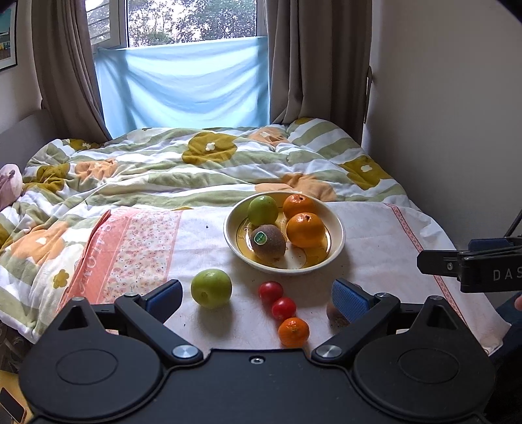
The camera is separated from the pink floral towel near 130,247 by 40.0 centimetres.
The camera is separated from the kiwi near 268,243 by 35.2 centimetres.
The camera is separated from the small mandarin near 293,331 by 26.2 centimetres.
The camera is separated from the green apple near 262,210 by 40.9 centimetres.
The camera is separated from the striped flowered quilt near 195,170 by 93.7 centimetres.
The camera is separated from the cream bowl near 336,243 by 38.5 centimetres.
